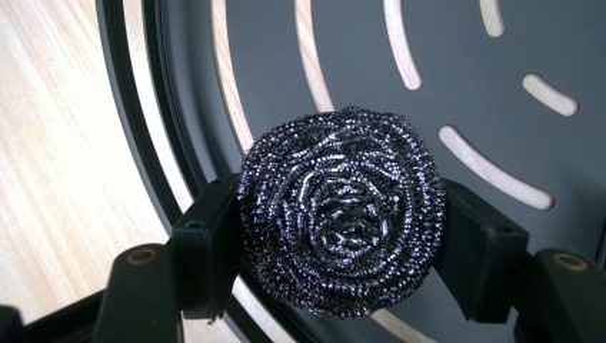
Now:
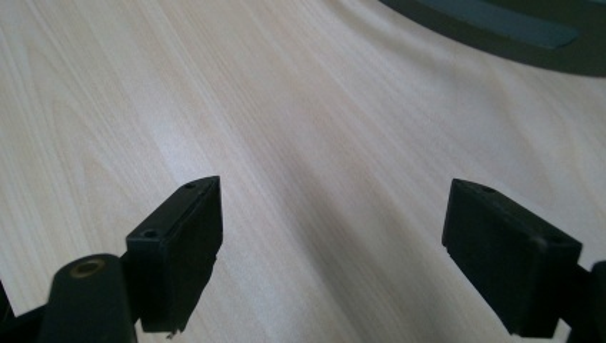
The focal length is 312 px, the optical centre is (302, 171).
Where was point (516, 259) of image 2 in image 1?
on the gripper
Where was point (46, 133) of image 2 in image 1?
out of view
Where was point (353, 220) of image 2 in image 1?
out of view
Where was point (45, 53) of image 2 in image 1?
out of view
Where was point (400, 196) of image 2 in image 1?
out of view
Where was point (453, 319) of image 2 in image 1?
out of view
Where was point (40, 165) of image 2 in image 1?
out of view
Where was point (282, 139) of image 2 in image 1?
out of view
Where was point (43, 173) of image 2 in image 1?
out of view
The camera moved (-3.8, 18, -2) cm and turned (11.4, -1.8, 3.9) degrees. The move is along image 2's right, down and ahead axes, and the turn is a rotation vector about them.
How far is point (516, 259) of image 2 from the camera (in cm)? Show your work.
Same point in image 1: it moves with the camera, so can't triangulate
Depth ≈ 6.1 cm
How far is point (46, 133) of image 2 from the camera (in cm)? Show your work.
Same point in image 1: out of view, so can't triangulate
Depth ≈ 17.1 cm
